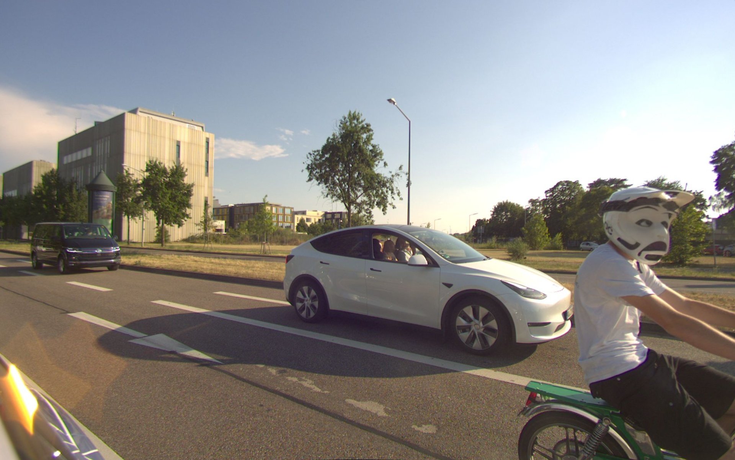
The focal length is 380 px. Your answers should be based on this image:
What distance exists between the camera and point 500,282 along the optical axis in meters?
4.47

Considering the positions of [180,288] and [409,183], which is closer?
[180,288]

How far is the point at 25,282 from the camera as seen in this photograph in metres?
12.3

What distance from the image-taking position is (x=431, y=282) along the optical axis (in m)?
4.95

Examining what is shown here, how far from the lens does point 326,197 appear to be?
31.5 metres

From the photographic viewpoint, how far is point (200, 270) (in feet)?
45.5

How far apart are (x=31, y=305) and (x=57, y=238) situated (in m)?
8.30

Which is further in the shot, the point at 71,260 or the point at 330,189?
the point at 330,189

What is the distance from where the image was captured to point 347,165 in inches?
1055

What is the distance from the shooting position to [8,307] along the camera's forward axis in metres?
8.01

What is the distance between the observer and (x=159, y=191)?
147ft

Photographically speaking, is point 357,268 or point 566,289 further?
point 357,268

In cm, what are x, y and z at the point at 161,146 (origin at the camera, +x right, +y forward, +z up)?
(-3960, 7549, 1572)

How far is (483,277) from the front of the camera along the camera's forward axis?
15.1 feet

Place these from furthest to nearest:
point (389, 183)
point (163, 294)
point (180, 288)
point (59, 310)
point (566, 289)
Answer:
1. point (389, 183)
2. point (180, 288)
3. point (163, 294)
4. point (59, 310)
5. point (566, 289)

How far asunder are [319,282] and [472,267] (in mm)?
2396

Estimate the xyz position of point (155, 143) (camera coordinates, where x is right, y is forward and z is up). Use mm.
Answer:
(-40377, 74599, 16159)

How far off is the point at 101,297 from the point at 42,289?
2.79 meters

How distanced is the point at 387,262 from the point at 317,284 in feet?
4.52

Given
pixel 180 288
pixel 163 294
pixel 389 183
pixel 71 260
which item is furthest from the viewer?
pixel 389 183

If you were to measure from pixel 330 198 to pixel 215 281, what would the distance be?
21.0 m

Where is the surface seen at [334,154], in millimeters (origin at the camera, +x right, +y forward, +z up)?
(-1988, 27589, 5198)

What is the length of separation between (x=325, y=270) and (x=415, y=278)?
1639 mm
